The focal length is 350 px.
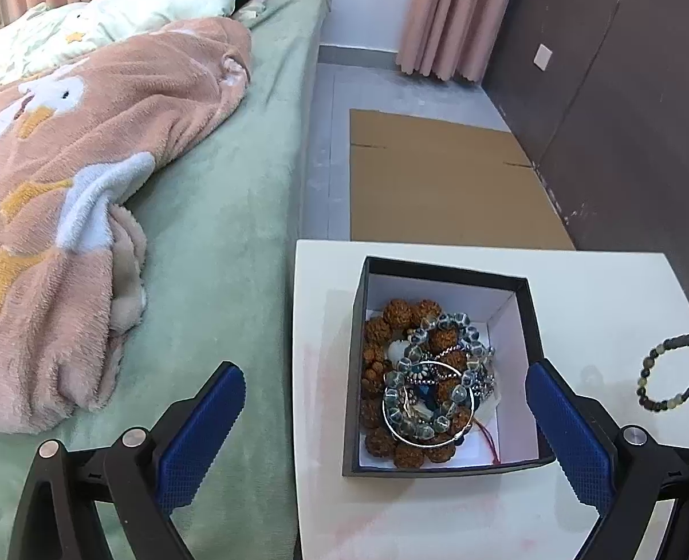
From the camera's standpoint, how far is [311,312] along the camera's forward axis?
0.800 feet

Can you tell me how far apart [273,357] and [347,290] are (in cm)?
7.2

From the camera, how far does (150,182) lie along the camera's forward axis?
30.7cm

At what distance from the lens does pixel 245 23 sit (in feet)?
1.881

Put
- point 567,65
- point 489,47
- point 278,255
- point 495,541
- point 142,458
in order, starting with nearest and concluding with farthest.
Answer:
point 142,458 < point 495,541 < point 278,255 < point 567,65 < point 489,47

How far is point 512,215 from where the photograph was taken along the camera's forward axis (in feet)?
3.231

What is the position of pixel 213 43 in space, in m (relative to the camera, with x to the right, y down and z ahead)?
(-0.189, -0.317, 0.379)

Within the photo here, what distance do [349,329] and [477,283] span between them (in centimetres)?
9.1

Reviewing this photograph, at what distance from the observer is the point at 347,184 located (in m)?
0.989

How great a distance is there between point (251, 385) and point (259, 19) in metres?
0.748

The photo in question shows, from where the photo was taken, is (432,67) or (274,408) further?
(432,67)

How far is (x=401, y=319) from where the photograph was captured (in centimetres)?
21.3

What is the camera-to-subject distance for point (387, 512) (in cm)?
17.4

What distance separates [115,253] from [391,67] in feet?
5.462

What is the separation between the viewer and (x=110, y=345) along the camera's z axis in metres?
0.205

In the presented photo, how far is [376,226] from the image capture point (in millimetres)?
908

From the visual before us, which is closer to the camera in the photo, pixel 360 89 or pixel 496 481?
pixel 496 481

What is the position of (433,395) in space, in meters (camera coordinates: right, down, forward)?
(0.053, 0.071, 0.203)

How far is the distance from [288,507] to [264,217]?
0.229m

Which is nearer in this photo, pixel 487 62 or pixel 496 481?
pixel 496 481

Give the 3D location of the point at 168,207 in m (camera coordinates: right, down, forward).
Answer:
(-0.163, -0.064, 0.290)

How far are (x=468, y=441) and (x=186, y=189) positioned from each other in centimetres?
31.6

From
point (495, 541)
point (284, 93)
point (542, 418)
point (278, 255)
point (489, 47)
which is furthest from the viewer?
point (489, 47)
